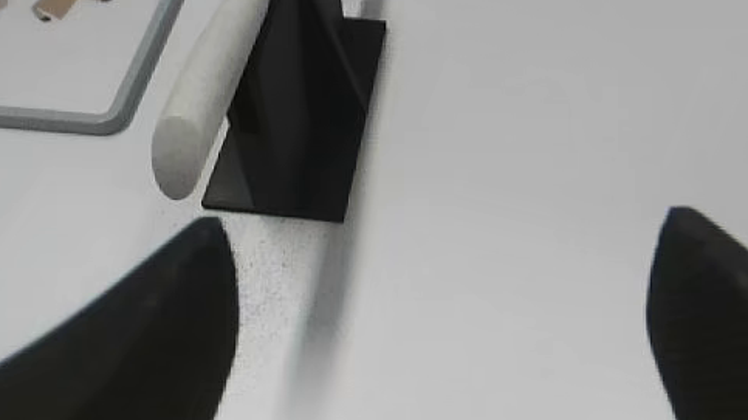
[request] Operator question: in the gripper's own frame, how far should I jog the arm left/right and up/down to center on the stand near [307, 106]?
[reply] left: 7.3 centimetres / down: 9.4 centimetres
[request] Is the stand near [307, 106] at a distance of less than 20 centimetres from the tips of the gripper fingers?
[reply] no
